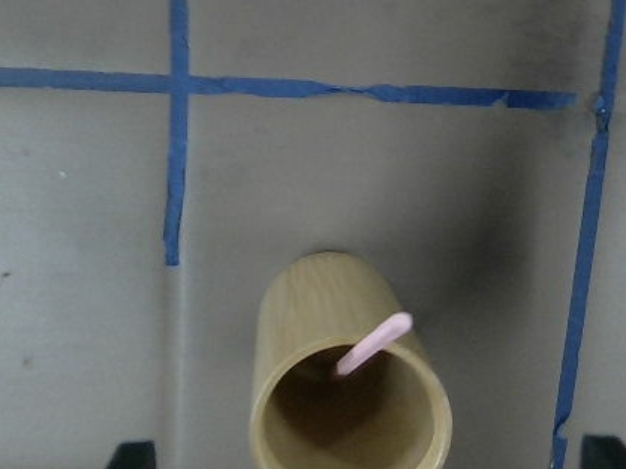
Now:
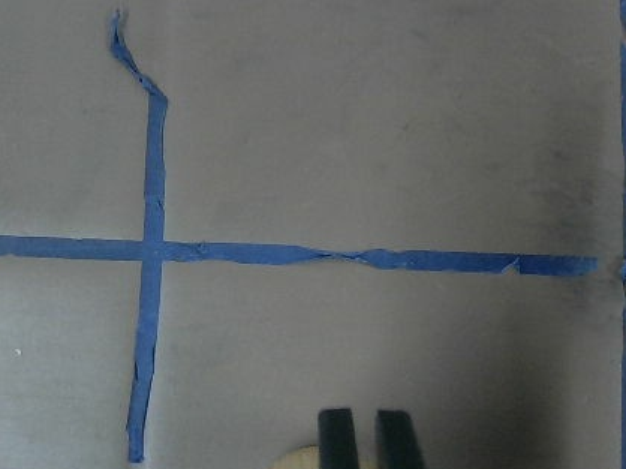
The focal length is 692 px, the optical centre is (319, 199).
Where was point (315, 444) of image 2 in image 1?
[326, 250]
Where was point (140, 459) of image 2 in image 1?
[175, 263]
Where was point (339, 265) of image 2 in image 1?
[349, 99]
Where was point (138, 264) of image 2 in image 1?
[167, 96]
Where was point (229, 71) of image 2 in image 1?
out of view
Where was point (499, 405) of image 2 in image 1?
[481, 218]
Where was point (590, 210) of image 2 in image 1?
[575, 51]
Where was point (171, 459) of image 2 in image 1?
[203, 263]
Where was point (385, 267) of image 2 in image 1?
[390, 101]
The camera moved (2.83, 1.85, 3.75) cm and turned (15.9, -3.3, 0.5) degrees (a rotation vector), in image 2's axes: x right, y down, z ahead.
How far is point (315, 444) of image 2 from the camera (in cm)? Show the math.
In image 1: (326, 250)
Lens distortion: small
Without the rotation = (326, 250) rotated by (-15.9, 3.3, -0.5) degrees = (369, 453)
Parallax in x = 369 − 315 = 54 px
Pixels from centre = 369 − 319 = 50 px
Depth = (focal length × move right − pixels from centre × move ahead) / parallax = (692 × 2.83 − 50 × 3.75) / 54 = (1958.36 − 187.5) / 54 = 1770.86 / 54 = 32.8 cm
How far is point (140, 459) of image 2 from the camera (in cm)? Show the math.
In image 1: (175, 263)
Lens distortion: small
Without the rotation = (175, 263) rotated by (-15.9, 3.3, -0.5) degrees = (210, 467)
Parallax in x = 210 − 140 = 70 px
Pixels from centre = 210 − 319 = -109 px
Depth = (focal length × move right − pixels from centre × move ahead) / parallax = (692 × 2.83 − (-109) × 3.75) / 70 = (1958.36 − (-408.75)) / 70 = 2367.11 / 70 = 33.8 cm
